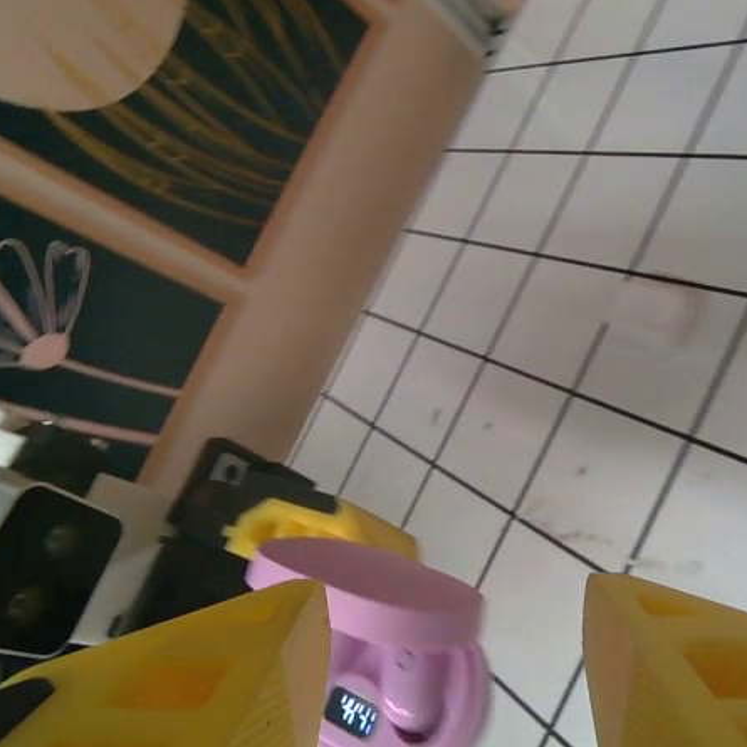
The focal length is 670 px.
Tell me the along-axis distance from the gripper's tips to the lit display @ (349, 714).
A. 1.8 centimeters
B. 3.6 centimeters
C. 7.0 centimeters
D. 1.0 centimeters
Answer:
B. 3.6 centimeters
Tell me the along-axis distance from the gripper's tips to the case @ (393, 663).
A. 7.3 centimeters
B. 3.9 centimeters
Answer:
B. 3.9 centimeters
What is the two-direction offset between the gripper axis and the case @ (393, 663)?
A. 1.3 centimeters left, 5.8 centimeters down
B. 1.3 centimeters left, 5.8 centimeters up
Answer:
A. 1.3 centimeters left, 5.8 centimeters down
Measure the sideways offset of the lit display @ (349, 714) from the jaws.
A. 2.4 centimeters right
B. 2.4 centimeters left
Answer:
B. 2.4 centimeters left
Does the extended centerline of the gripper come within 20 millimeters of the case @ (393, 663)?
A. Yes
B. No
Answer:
B. No
